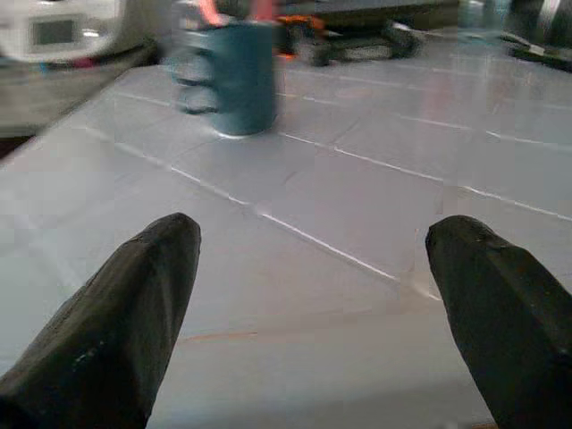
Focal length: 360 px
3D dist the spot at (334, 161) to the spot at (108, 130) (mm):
257
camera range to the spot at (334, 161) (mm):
268
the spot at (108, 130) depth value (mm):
384
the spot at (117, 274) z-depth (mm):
67
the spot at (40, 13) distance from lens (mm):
773
